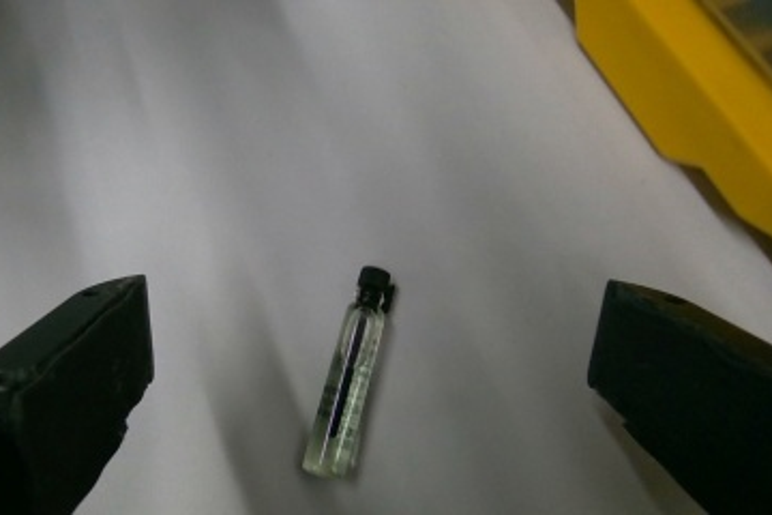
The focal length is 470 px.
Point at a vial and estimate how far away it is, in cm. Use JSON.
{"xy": [331, 451], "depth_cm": 10.8}
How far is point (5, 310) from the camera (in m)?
0.130
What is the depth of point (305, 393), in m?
0.119
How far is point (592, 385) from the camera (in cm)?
8.8
